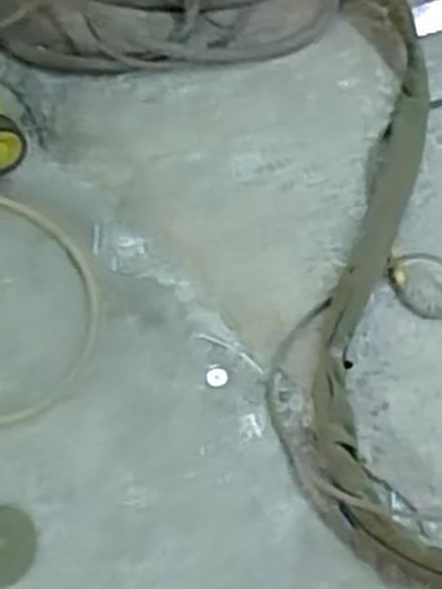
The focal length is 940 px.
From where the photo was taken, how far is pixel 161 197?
145.6 cm

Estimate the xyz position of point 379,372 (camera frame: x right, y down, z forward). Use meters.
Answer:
(0.220, 0.108, 1.294)

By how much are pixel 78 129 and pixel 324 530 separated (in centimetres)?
72.9

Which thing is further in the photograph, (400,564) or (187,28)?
(187,28)

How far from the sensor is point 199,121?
152.6cm

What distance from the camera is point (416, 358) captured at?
130.0 cm

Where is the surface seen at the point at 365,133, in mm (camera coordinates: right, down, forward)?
(230, -252, 1526)

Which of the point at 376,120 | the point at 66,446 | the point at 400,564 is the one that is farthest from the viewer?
the point at 376,120

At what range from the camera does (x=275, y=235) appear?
1424 millimetres

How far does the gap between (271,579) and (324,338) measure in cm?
34.8

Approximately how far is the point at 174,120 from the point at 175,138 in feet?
0.10

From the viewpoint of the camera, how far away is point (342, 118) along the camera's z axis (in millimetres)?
1539

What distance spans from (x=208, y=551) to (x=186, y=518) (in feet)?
0.18

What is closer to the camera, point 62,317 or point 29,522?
point 29,522

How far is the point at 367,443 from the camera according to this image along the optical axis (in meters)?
1.24

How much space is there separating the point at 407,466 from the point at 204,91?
2.257 feet

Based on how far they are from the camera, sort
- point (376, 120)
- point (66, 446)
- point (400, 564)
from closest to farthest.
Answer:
1. point (400, 564)
2. point (66, 446)
3. point (376, 120)

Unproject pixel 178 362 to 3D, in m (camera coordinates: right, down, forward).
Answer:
(-0.059, 0.096, 1.333)

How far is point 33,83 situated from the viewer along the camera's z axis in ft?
5.20

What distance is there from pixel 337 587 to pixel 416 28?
38.22 inches

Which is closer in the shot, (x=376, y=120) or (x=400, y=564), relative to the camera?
(x=400, y=564)

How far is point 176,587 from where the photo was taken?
1182 mm

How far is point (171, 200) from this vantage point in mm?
1456
